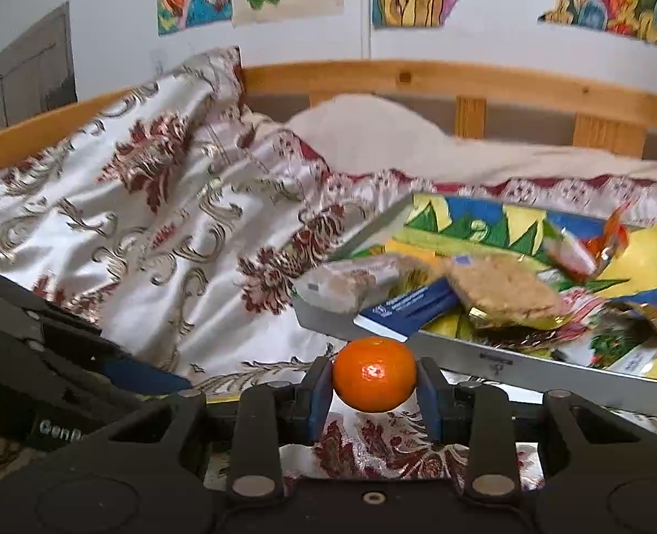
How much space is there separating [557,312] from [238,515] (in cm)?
28.2

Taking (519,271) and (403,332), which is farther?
(519,271)

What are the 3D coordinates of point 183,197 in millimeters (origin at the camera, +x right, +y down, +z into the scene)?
(-207, -98, 549)

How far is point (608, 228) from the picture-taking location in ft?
1.109

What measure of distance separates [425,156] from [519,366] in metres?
0.395

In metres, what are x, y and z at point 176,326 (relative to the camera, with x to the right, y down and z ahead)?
(-0.139, 0.054, 0.352)

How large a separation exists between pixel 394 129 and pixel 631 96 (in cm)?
37.7

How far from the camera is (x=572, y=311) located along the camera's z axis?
0.884 ft

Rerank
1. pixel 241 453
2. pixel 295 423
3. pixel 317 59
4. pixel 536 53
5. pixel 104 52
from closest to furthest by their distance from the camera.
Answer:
pixel 241 453 < pixel 295 423 < pixel 536 53 < pixel 317 59 < pixel 104 52

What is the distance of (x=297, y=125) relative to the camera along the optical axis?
627 millimetres

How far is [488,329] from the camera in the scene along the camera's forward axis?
29.2 centimetres

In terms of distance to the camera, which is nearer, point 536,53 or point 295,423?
point 295,423

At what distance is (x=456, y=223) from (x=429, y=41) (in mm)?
360

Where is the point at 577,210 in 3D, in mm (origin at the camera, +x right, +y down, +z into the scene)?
(296, -69, 422)

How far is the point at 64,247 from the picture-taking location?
38.0cm

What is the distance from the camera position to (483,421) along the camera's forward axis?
7.7cm

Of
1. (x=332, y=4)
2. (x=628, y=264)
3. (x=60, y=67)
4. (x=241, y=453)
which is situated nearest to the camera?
(x=241, y=453)

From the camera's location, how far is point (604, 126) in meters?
0.484

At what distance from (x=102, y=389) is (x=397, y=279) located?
0.251 meters

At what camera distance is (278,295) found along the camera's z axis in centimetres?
39.3

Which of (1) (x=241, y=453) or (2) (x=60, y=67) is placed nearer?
(1) (x=241, y=453)

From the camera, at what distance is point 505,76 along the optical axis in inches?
20.79

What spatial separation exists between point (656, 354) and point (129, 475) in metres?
0.314
